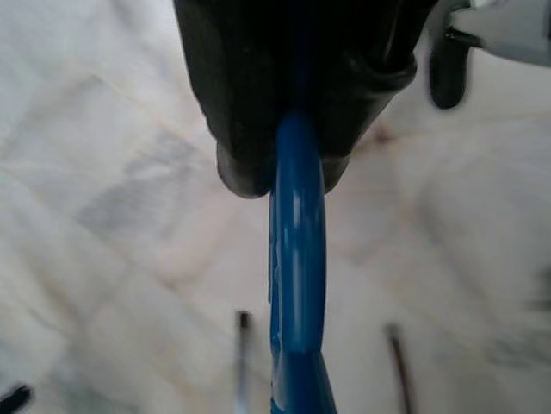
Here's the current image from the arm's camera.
Q1. Pixel (197, 295) — depth? [cm] Round it. Tell me briefly.
A1. The camera is 64 centimetres from pixel (197, 295).

Q2. Which of pixel (192, 303) or pixel (299, 118) is the shorter distance from the camera? Tell me briefly.
A2. Pixel (299, 118) is nearer the lens.

Q3. I'm checking: pixel (135, 35) further than 100 centimetres from the camera? Reply YES or NO.
A3. NO

Q4. What's the distance from my viewpoint to pixel (109, 235)? [cm] Round it. Tell me briefly.
A4. Roughly 63 centimetres.

Q5. Let me know the depth of pixel (171, 128). [cm] Round it. Tell me briefly.
A5. Depth: 61 centimetres.

Q6. Please report the distance between the lens and pixel (389, 128). [cm] Round it. Tell me briefly.
A6. Pixel (389, 128) sits about 61 centimetres away.

Q7. From pixel (389, 128), how far is pixel (171, 128)? [cm] Round it. Tell me briefly.
A7. Straight line: 39 centimetres.

